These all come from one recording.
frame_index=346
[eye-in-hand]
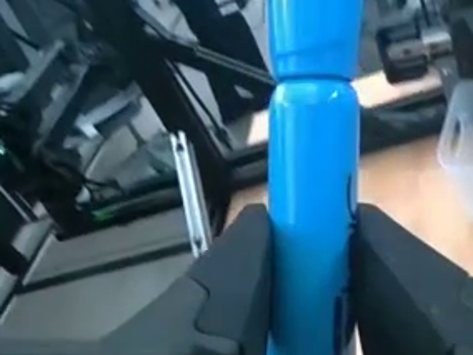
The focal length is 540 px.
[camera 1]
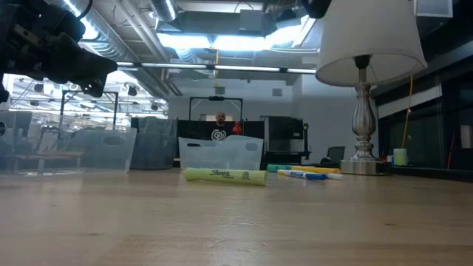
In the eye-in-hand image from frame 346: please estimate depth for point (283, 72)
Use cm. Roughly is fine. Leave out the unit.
10
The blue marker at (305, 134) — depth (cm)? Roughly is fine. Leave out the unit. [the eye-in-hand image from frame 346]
9
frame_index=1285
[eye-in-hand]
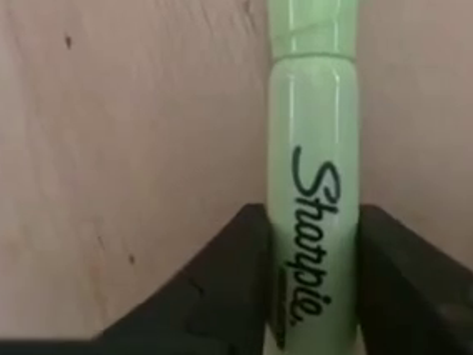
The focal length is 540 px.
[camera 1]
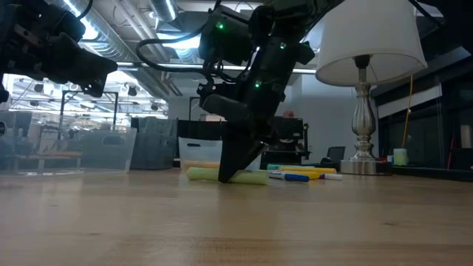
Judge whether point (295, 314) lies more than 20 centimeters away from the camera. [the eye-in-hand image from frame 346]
nope
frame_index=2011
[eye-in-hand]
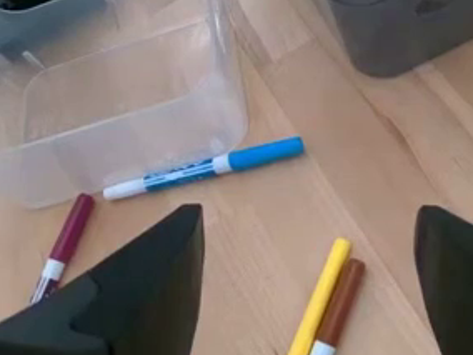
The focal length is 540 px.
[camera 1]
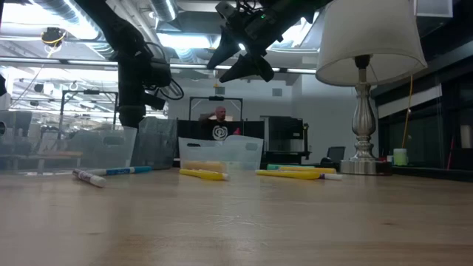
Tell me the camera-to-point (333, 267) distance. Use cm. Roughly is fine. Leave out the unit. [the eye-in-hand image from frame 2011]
29
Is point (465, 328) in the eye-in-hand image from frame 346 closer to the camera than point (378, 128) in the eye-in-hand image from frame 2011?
yep
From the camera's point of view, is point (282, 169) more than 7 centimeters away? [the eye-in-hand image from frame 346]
yep
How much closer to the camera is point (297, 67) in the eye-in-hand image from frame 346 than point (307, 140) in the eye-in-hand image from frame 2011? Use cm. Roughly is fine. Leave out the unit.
25
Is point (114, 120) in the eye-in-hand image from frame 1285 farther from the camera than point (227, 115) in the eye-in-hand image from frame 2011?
nope
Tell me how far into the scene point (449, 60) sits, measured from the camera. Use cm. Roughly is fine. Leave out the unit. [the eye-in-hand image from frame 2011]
33
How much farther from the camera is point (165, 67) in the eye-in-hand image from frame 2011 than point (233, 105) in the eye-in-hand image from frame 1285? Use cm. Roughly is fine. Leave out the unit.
31
